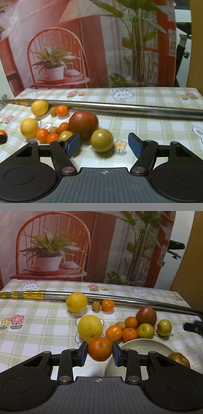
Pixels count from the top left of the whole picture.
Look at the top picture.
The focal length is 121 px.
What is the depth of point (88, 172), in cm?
5.7
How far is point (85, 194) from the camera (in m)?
0.041
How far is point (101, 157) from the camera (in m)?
0.234
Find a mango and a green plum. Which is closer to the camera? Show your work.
Mango: at (83, 123), depth ≈ 25.6 cm
Green plum: at (102, 140), depth ≈ 22.6 cm
Compare the depths: 22.6 < 25.6
Closer: green plum
